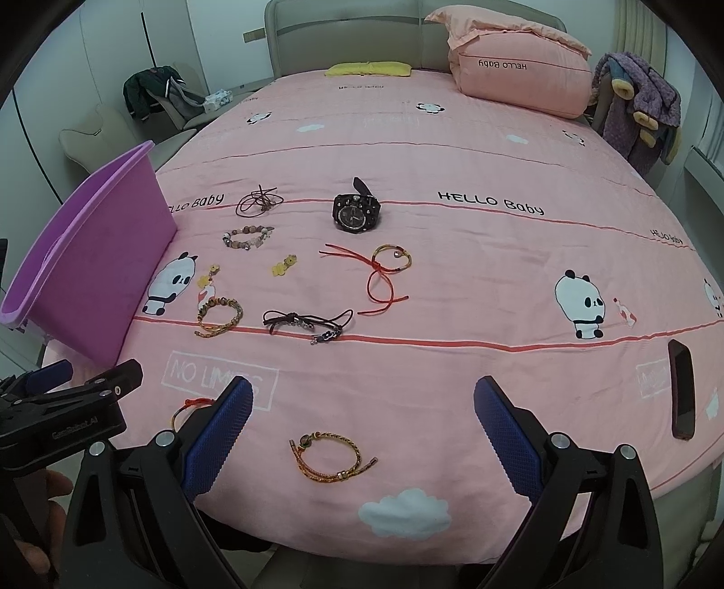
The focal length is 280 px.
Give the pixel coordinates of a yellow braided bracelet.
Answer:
[307, 438]

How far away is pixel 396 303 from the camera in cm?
29.9

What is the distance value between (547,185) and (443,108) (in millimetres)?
500

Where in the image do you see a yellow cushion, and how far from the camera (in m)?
[368, 69], 1.082 m

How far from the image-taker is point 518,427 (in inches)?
2.90

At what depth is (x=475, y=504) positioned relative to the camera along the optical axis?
18.4 cm

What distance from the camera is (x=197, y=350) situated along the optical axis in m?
0.282

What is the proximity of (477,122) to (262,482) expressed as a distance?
943 millimetres

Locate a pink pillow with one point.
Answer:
(520, 73)

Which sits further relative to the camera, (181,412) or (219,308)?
(219,308)

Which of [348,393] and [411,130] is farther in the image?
[411,130]

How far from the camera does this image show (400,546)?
171 millimetres

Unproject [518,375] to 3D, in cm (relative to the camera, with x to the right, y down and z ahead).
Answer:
(15.6, 6.6, 24.4)

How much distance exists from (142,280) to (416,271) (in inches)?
16.27

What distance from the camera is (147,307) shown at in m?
0.326

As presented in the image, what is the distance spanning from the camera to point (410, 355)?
0.866 feet

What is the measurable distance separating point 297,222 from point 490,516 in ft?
1.437

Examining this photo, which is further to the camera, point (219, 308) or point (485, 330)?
point (219, 308)

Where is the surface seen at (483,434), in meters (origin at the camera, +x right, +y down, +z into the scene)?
(0.108, 0.113, 0.216)

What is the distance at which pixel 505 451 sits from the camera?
0.078 meters

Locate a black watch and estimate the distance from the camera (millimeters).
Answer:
(355, 211), 363 millimeters

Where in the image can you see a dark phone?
[680, 394]

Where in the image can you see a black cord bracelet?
(308, 324)
